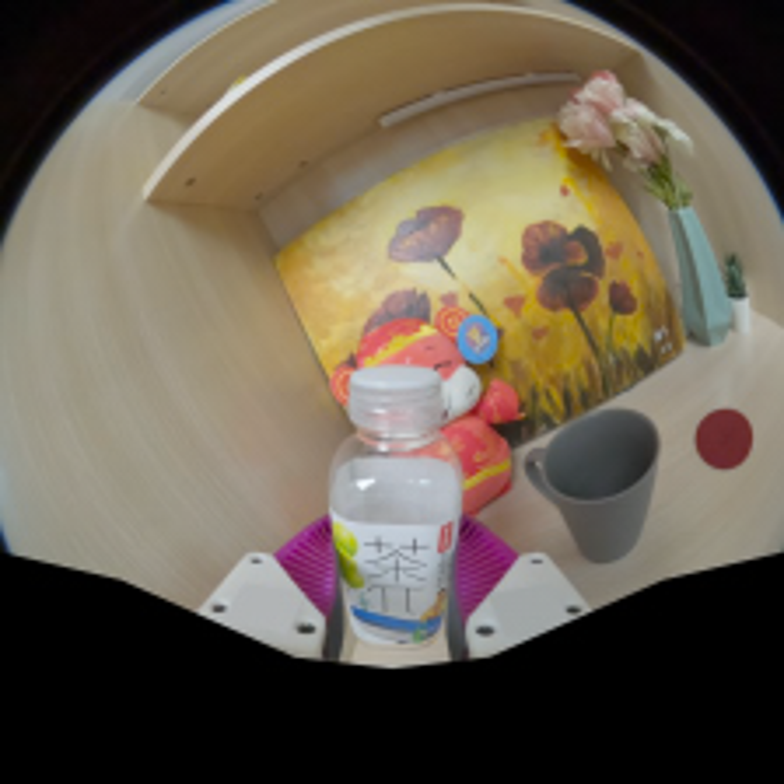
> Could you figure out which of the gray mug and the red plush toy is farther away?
The red plush toy.
